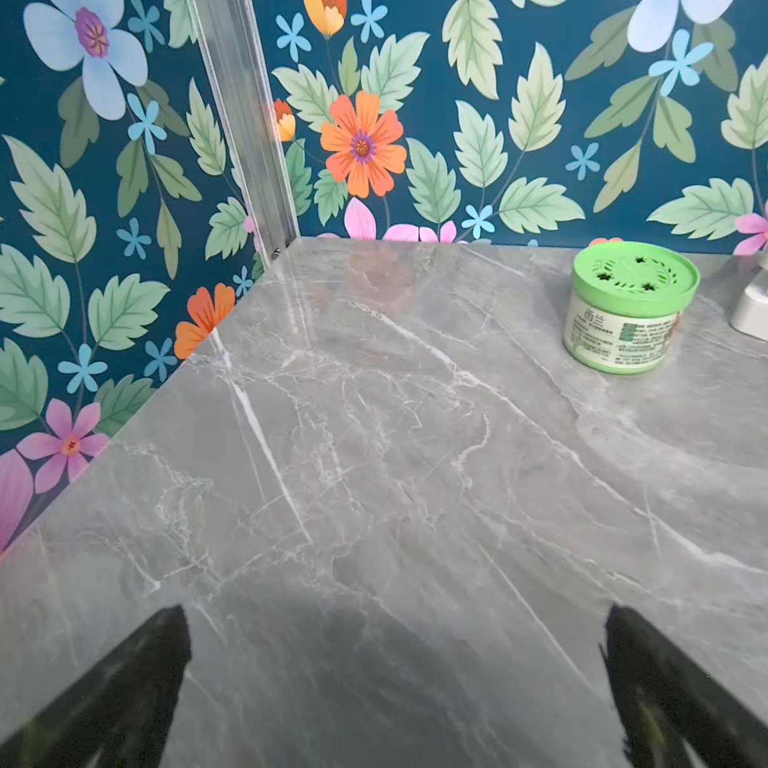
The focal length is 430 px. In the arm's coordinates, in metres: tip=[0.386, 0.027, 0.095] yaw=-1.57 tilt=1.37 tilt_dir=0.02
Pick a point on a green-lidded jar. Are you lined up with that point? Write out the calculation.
Green-lidded jar: at (629, 306)
Spot straight below the gripper: (425, 745)
Gap right in the picture: about 0.124 m
Gap up in the picture: about 0.176 m
Picture right, in the arm's axes = (cos(yaw), sin(yaw)) = (cos(-1.57), sin(-1.57)) = (0.001, -1.000)
Picture up, in the arm's axes = (-sin(yaw), cos(yaw)) = (1.000, 0.001)
Move = gap right * picture right + gap up * picture up = 0.124 * (0.001, -1.000) + 0.176 * (1.000, 0.001) = (0.176, -0.124) m
New position = tip + move = (0.386, 0.027) + (0.176, -0.124) = (0.562, -0.097) m
Distance to move = sqrt(0.176^2 + (-0.124)^2) = 0.215 m
Lined up (within 0.02 m)? 0.215 >= 0.02, so no
